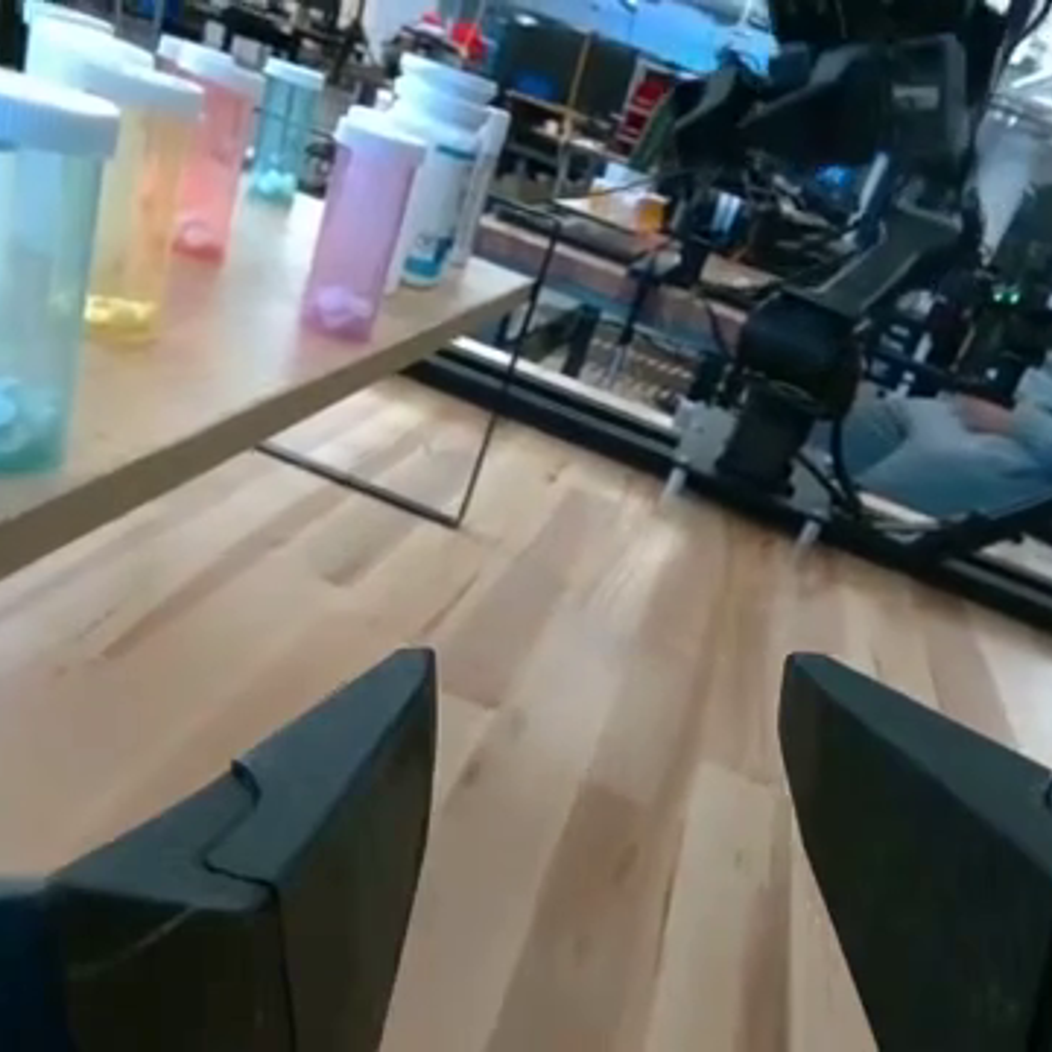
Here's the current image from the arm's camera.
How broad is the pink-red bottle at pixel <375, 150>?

0.9 inches

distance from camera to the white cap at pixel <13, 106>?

It's about 5.2 inches away.

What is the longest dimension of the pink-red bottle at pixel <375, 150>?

It comes to about 2.5 inches.

